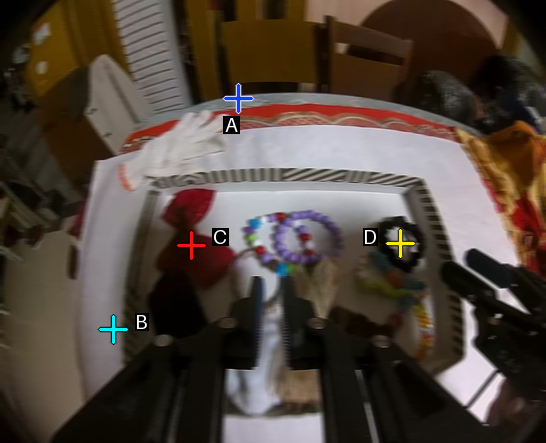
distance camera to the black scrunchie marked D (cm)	21.1
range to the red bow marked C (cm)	19.2
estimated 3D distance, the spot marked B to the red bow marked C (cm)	13.9
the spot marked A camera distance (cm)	35.5
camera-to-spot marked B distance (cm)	16.2
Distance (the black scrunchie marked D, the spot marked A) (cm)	37.9
